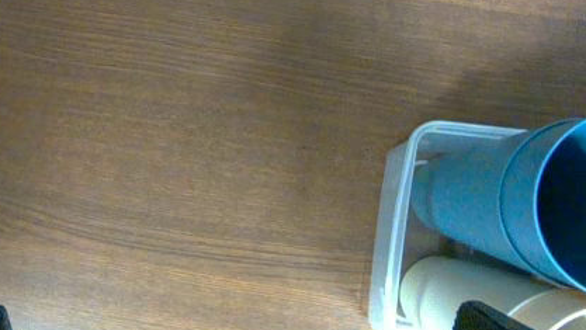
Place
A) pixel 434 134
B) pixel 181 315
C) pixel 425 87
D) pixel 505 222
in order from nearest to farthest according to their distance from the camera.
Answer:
1. pixel 505 222
2. pixel 434 134
3. pixel 181 315
4. pixel 425 87

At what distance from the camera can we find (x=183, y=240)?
1.345 feet

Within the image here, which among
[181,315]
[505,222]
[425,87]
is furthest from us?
[425,87]

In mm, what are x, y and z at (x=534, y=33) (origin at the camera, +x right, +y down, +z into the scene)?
(221, -122, 448)

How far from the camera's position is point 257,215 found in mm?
417

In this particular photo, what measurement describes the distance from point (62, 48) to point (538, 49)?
1.462ft

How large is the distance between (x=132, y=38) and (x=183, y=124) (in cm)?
9.6

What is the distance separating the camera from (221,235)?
41.3 cm

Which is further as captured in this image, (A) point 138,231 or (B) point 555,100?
(B) point 555,100

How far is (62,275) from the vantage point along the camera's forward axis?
399 millimetres

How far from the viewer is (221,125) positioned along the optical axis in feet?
1.375

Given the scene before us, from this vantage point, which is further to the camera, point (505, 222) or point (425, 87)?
point (425, 87)

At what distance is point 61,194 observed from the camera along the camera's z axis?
403 millimetres

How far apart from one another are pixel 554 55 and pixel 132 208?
1.357 ft

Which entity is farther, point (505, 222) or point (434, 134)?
point (434, 134)

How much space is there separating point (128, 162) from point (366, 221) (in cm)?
22.5

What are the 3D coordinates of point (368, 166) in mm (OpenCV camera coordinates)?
(68, 1, 428)

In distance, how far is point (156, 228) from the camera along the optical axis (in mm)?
409

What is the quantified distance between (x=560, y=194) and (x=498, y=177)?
0.333 ft

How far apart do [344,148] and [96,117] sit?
0.233 m

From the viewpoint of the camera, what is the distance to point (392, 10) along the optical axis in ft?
1.440

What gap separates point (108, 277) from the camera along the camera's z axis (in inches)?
15.85

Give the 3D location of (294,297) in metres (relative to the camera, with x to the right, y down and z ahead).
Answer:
(0.000, 0.120, 0.415)
